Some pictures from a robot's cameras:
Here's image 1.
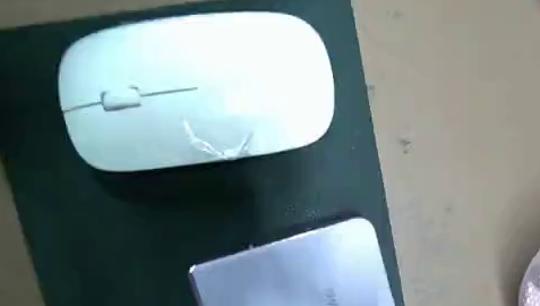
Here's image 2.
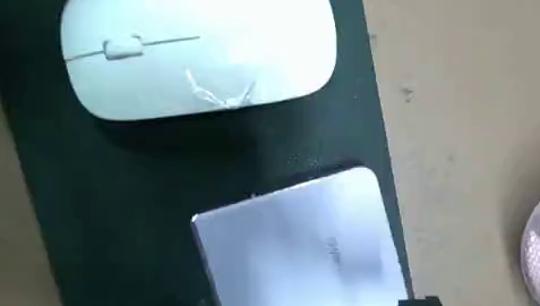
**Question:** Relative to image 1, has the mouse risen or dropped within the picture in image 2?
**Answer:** risen

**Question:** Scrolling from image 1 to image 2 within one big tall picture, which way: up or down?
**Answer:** down

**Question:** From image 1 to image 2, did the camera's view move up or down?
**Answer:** down

